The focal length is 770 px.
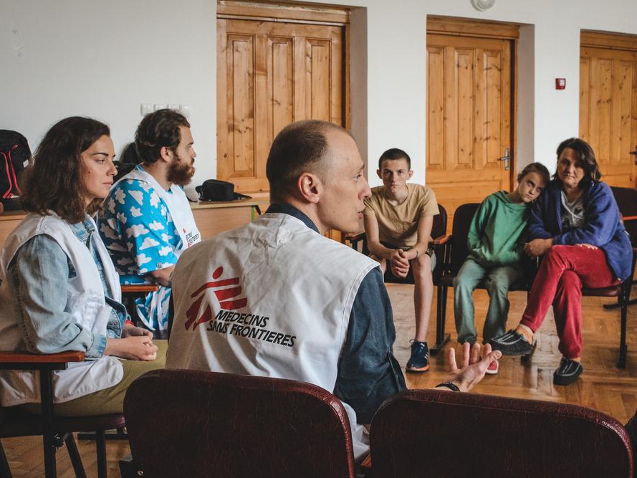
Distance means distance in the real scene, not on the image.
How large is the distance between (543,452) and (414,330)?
11.9 feet

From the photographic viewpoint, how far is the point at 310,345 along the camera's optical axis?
4.48 ft

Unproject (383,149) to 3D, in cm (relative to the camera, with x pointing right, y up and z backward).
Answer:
(58, 79, -681)

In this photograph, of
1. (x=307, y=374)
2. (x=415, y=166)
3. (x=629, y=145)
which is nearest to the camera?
(x=307, y=374)

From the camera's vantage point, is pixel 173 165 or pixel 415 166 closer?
pixel 173 165

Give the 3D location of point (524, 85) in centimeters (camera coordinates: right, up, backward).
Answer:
(209, 156, -779)

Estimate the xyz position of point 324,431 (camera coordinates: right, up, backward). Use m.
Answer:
(0.01, -0.29, -1.15)

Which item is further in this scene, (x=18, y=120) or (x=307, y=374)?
(x=18, y=120)

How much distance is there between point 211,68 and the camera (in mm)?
5925

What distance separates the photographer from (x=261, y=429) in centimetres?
117

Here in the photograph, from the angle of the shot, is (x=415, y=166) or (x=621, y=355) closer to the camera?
(x=621, y=355)

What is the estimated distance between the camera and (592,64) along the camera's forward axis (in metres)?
8.46

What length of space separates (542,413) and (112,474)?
2.10 meters

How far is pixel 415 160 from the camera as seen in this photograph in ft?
23.0

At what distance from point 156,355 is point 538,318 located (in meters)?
2.11

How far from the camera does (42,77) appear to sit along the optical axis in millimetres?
5294

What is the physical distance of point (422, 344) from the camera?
3.95m

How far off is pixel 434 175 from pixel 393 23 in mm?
1511

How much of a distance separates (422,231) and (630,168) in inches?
223

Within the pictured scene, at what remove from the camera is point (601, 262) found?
3.86 metres

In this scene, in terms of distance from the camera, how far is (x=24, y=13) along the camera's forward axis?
17.1ft

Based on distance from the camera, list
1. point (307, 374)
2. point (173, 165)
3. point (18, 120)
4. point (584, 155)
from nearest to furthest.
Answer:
point (307, 374), point (173, 165), point (584, 155), point (18, 120)

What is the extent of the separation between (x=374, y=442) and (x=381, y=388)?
0.94 ft
